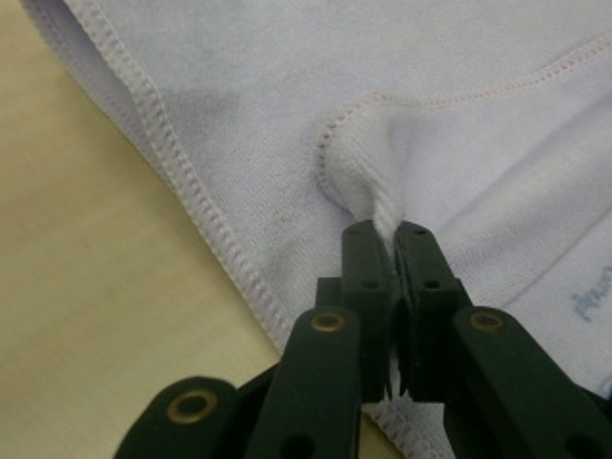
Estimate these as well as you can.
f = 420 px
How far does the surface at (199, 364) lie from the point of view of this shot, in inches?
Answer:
roughly 4.8 in
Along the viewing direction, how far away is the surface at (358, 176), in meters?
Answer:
roughly 0.117 m
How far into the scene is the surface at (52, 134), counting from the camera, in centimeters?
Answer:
roughly 15.0 cm
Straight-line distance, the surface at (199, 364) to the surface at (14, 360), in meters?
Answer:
roughly 0.048 m
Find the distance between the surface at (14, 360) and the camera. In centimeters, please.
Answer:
roughly 11.9 cm
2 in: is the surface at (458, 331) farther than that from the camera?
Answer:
yes
